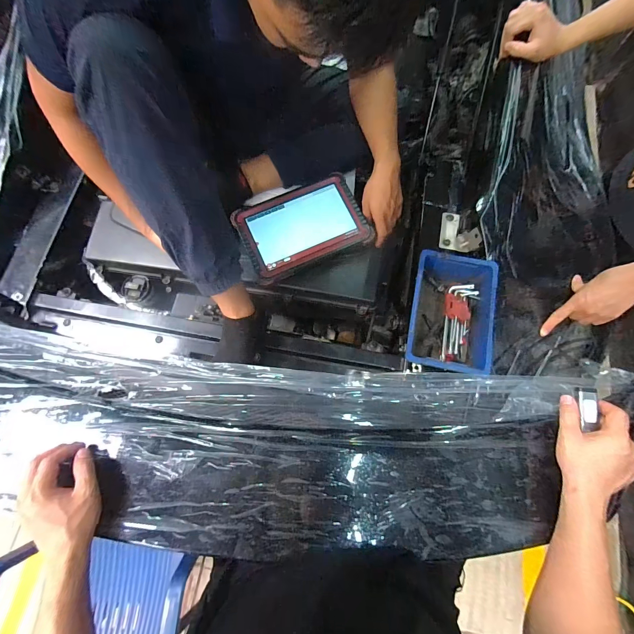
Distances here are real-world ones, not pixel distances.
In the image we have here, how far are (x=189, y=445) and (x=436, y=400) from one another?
1.300ft

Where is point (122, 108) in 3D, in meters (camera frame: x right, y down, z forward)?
(-0.227, -0.243, 0.365)

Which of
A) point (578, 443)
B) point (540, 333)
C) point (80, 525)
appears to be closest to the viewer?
point (80, 525)

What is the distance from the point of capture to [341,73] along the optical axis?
71.2 cm

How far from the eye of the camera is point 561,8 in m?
0.699

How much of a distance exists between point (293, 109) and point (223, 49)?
0.596 feet

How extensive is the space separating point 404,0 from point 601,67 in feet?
4.926

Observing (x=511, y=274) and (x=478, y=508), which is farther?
(x=511, y=274)

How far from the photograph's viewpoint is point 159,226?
1.504 ft

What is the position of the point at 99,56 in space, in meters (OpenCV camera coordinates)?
(-0.232, -0.279, 0.335)

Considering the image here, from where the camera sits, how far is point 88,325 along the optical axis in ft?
2.348

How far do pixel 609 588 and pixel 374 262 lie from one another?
0.592m

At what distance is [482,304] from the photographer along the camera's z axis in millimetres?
628

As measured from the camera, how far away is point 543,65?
67.2 cm

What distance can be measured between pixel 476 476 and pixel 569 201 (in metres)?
0.649

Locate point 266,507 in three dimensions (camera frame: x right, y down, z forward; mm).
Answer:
(-70, 264, 433)

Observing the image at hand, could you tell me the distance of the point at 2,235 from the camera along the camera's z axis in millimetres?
728

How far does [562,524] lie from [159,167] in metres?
0.703

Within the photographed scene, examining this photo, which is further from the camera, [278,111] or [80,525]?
[278,111]

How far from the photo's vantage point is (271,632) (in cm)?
35.9

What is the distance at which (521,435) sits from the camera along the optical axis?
0.474m

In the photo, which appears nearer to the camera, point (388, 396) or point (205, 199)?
point (205, 199)

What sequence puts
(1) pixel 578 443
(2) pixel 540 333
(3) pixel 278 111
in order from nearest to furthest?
(1) pixel 578 443 → (2) pixel 540 333 → (3) pixel 278 111
